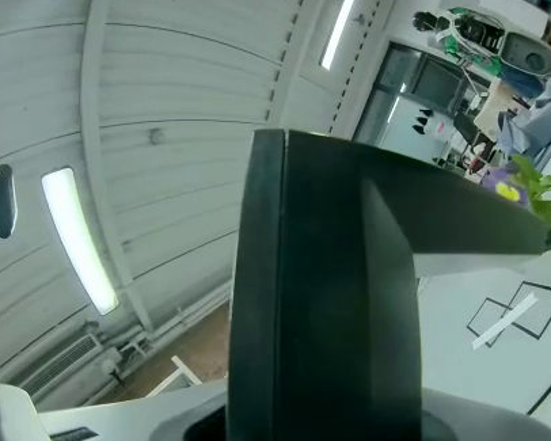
Straight-line distance, the surface at <132, 253> to the surface at <181, 278>: 0.9 m.
The surface at <470, 143> lies at roughly 2.1 m from the camera.
Seen from the camera, of the surface at <215, 352> and the surface at <373, 84> the further one is the surface at <373, 84>.
Relative to the surface at <132, 253>, the surface at <173, 338> is further back by 0.3 m.
